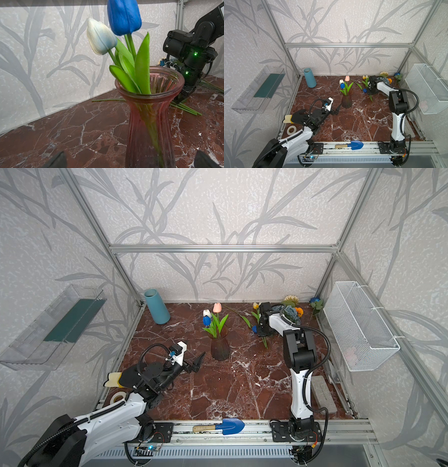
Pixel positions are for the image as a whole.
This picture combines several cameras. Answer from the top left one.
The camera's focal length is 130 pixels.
distance camera the upright blue tulip at (123, 9)
Use inches. around 4.2 in
How far apart, point to point, are the upright blue tulip at (123, 9) and the point at (208, 84)? Use inches. around 24.6 in
Please report the distance between the lens and the point at (65, 101). Use inches. around 23.5 in
How far are the point at (110, 4) and the white tulip at (100, 37) from each other? Use inches. around 2.3 in
Of the point at (14, 31) and the white tulip at (100, 37), which has the smaller depth? the white tulip at (100, 37)
How far does the point at (35, 112) lie from the point of view of this shot? Use inches. around 21.8 in
What is the depth value of the point at (195, 1)? Use inches. around 25.9 in
So how far away from us is the point at (195, 81) in this picture? Use inches. around 14.4 in
